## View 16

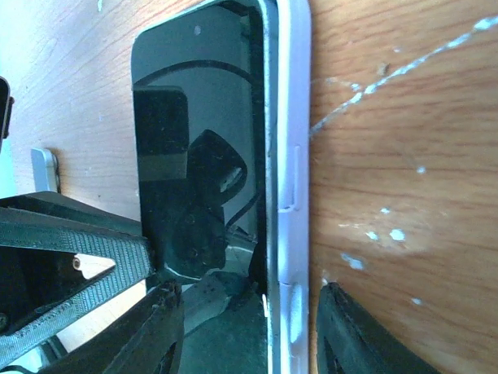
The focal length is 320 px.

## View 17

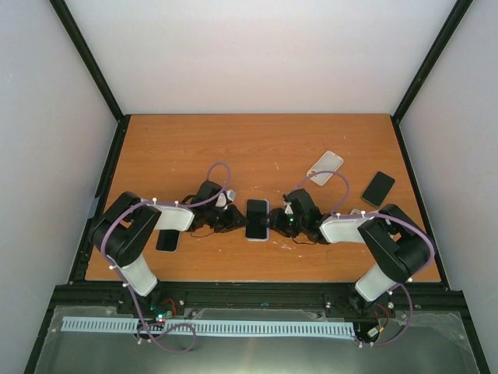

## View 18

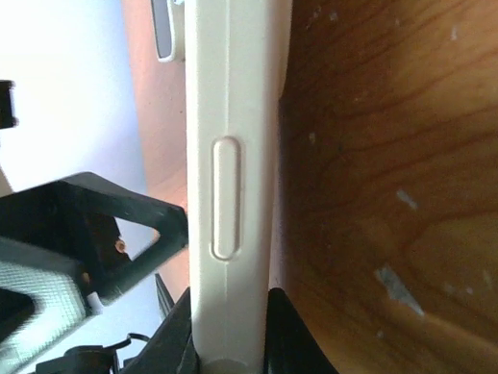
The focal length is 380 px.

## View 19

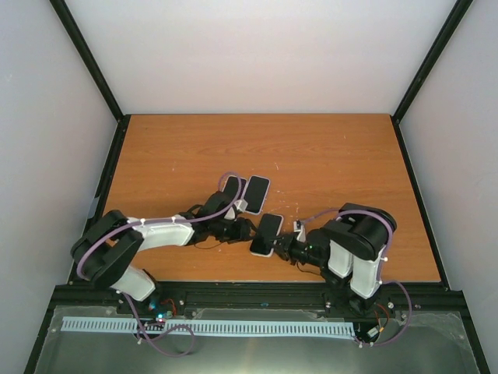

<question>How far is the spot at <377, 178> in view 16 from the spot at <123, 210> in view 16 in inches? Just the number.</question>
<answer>6.5</answer>
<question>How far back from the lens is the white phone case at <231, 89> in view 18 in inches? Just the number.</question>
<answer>2.1</answer>
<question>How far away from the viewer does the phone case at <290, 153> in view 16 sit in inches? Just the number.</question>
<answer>3.3</answer>
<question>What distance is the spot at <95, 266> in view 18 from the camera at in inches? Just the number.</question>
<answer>7.0</answer>
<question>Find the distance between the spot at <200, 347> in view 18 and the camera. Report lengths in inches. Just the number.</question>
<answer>2.6</answer>
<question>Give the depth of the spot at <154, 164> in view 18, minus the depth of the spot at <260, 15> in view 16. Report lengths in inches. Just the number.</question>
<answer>14.7</answer>
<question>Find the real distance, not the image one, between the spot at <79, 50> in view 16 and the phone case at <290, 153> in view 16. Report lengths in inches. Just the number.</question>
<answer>8.5</answer>
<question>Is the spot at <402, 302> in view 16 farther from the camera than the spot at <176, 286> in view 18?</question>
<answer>no</answer>
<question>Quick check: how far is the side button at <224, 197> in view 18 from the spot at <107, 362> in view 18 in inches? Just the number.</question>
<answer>16.8</answer>
